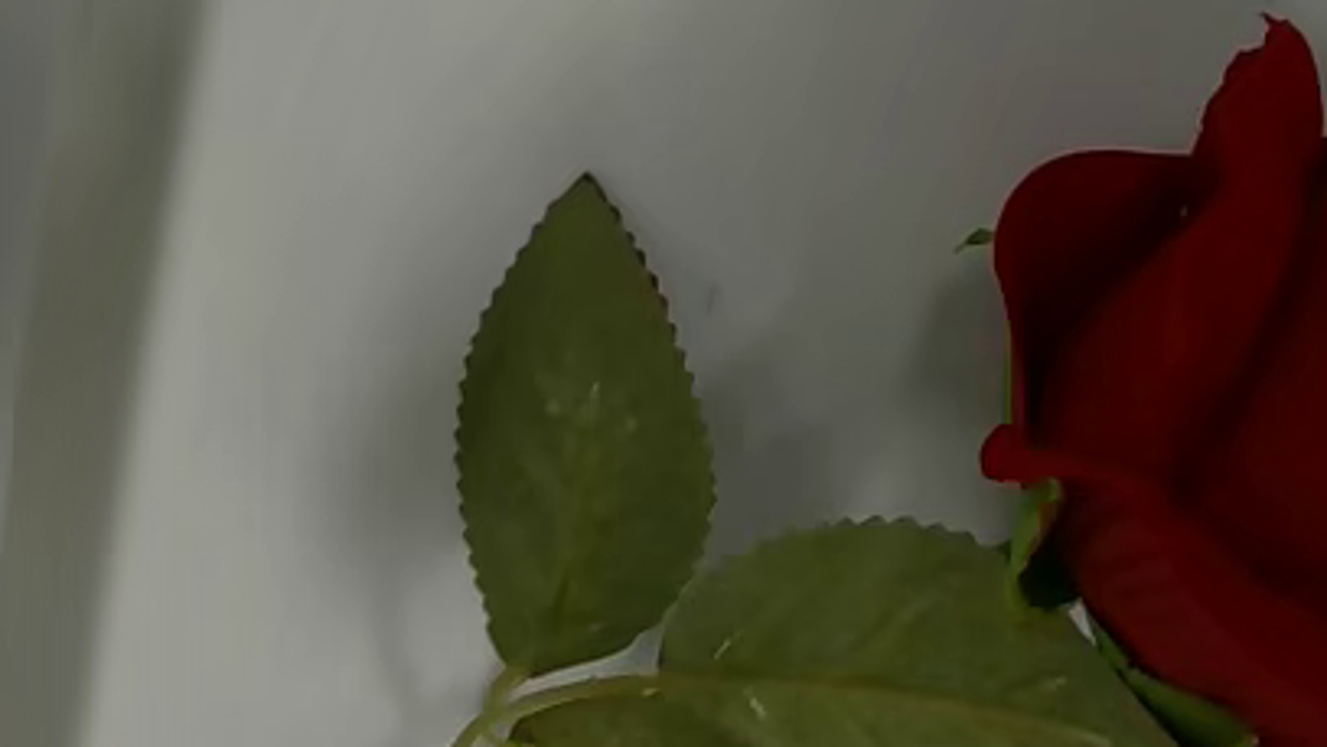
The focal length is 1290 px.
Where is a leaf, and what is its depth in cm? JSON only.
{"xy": [585, 464], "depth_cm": 15.2}
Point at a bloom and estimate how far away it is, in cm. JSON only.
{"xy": [1198, 380], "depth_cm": 10.8}
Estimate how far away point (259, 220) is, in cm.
14.6
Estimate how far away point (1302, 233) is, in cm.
11.0
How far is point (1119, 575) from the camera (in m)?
0.113
